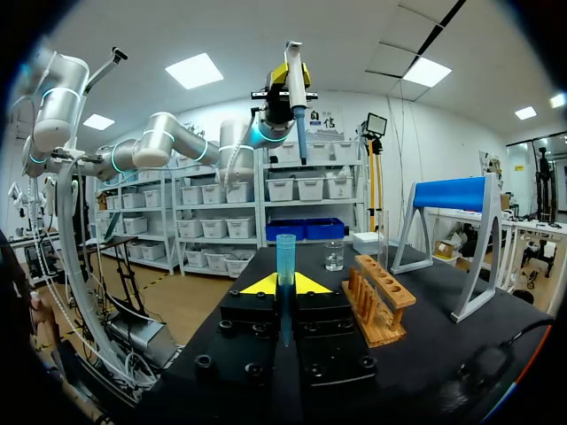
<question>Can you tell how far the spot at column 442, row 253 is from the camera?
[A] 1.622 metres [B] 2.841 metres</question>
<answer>[A] 1.622 metres</answer>
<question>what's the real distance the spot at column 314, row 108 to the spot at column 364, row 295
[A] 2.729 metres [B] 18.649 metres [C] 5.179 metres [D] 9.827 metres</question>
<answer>[A] 2.729 metres</answer>
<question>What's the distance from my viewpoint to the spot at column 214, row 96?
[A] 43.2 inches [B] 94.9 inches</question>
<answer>[B] 94.9 inches</answer>
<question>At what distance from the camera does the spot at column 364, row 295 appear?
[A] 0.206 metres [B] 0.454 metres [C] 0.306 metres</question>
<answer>[C] 0.306 metres</answer>
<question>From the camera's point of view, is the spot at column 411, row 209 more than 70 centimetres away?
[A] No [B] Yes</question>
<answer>[A] No</answer>
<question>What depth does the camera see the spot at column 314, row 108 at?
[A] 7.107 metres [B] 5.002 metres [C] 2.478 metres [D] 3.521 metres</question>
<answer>[C] 2.478 metres</answer>
